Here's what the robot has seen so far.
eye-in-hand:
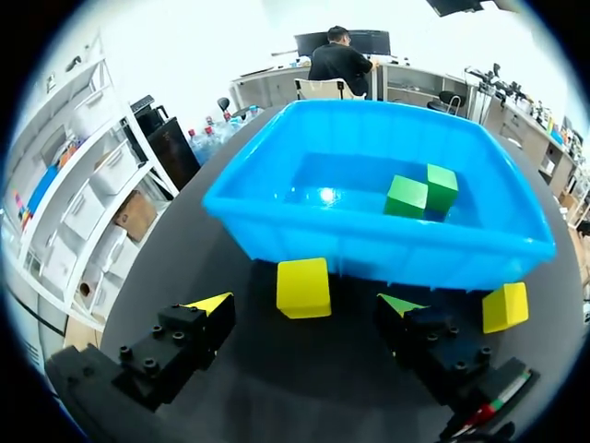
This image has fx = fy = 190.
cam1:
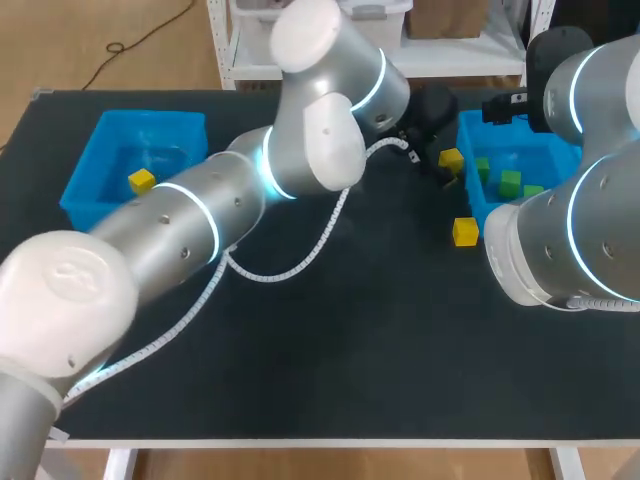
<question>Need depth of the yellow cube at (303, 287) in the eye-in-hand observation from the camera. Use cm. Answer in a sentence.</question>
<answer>The yellow cube at (303, 287) in the eye-in-hand observation is at a depth of 10.8 centimeters.</answer>
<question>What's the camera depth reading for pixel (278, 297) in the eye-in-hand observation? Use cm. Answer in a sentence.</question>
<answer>Judging by eye, pixel (278, 297) in the eye-in-hand observation is 10.8 centimeters from the camera.</answer>
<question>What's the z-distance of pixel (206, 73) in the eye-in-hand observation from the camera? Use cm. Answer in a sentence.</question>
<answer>Measured from the camera, pixel (206, 73) in the eye-in-hand observation is 136.4 centimeters away.</answer>
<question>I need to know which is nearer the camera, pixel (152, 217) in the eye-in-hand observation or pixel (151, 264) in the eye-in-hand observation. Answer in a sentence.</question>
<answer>Comparing how far pixel (152, 217) in the eye-in-hand observation and pixel (151, 264) in the eye-in-hand observation are from the camera, the nearer is pixel (151, 264) in the eye-in-hand observation.</answer>
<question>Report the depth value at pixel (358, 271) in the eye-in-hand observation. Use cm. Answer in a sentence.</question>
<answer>Measured from the camera, pixel (358, 271) in the eye-in-hand observation is 12.1 centimeters away.</answer>
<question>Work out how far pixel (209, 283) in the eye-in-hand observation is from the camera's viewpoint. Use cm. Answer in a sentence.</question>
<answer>The distance from the camera to pixel (209, 283) in the eye-in-hand observation is 15.0 centimeters.</answer>
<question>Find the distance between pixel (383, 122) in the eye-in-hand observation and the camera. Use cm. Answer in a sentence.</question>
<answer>The range from the camera to pixel (383, 122) in the eye-in-hand observation is 17.6 centimeters.</answer>
